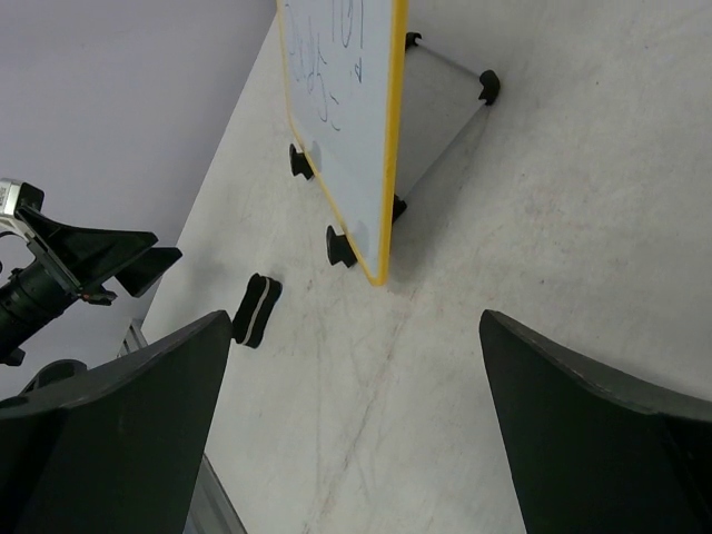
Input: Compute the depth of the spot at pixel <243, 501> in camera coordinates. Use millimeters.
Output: 367mm
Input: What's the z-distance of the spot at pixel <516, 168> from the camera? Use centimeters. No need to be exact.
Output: 27cm
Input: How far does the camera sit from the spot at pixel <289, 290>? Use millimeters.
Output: 425mm
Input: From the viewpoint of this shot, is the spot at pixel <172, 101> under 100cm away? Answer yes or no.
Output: yes
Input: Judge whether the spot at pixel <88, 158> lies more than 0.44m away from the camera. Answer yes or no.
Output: yes
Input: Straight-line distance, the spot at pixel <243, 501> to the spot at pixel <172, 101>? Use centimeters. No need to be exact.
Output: 68cm
